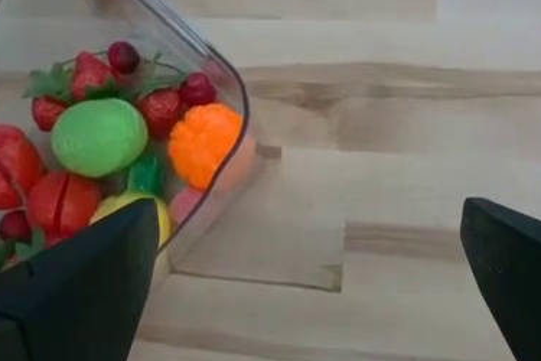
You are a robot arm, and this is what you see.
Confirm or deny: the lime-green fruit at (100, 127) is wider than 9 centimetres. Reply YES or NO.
NO

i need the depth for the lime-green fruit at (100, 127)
26.7 centimetres

